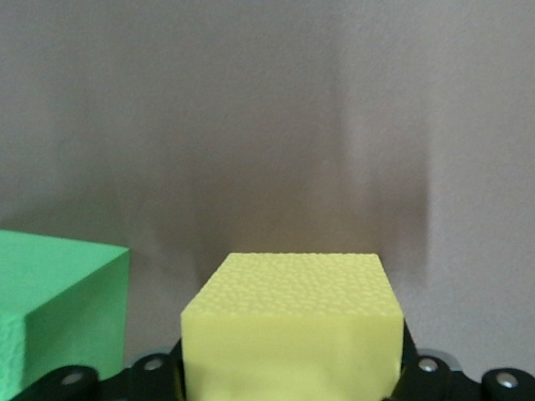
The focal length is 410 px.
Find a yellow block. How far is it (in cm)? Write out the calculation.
Pixel: (292, 336)
Edges: (183, 346), (401, 346)
Apparent span = 401 - 183 = 218 px
Physical span: about 6.0 cm
Distance = focal length * physical span / apparent span = 410 * 6.0 / 218 = 11.3 cm
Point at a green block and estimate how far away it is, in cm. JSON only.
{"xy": [54, 293], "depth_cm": 12.3}
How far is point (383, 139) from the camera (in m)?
0.16
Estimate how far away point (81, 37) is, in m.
0.16
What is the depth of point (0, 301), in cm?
11.5
